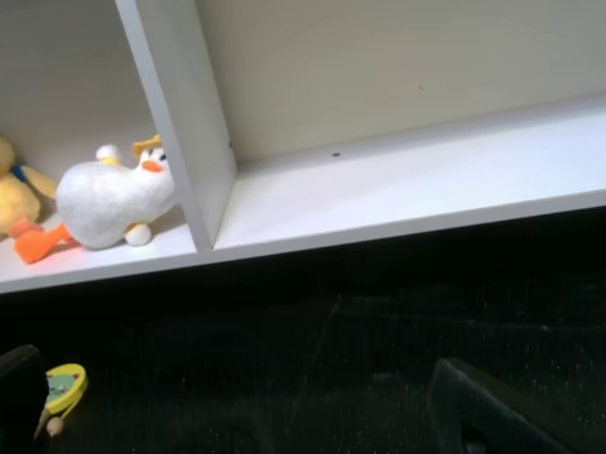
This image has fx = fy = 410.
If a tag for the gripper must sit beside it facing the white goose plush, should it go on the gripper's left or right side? left
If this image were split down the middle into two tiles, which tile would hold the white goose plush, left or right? left
